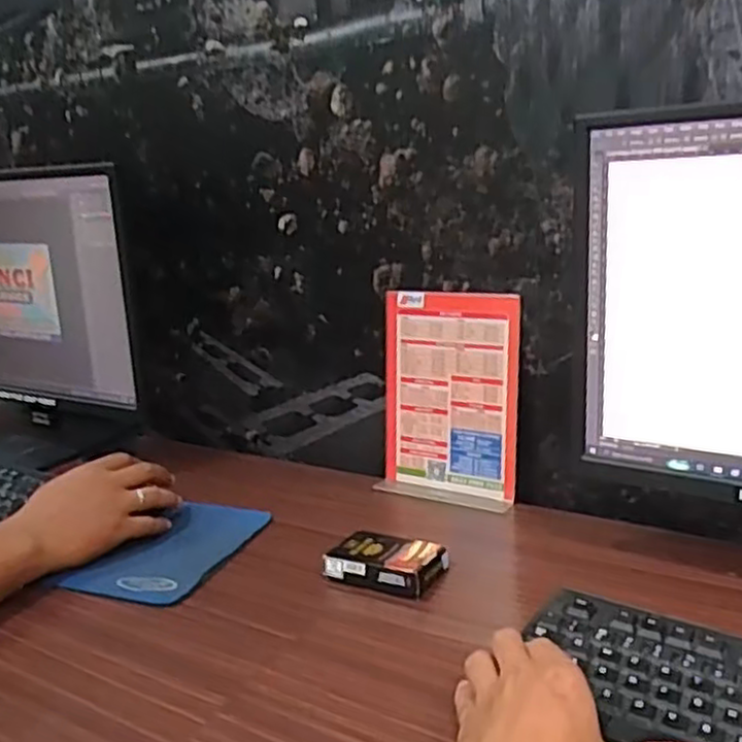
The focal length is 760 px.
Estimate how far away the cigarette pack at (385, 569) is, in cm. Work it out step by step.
Opposite edges: (327, 551), (443, 574)
Real span ≈ 10.1 cm
Span in the image = √((443 - 327)² + (574 - 551)²) = 118 px
Depth = focal length × real span / span in the image = 760 × 10.1 / 118 = 65.1 cm
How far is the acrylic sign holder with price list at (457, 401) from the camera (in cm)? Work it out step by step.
Opposite edges: (460, 292), (447, 503)
Real span ≈ 22.0 cm
Span in the image = √((460 - 447)² + (503 - 292)²) = 211 px
Depth = focal length × real span / span in the image = 760 × 22.0 / 211 = 79.2 cm
